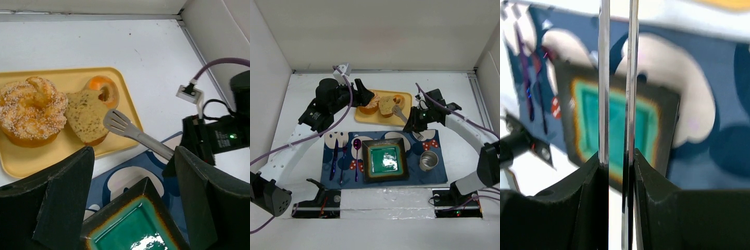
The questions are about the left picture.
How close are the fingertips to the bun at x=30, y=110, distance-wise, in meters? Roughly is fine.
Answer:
0.29 m
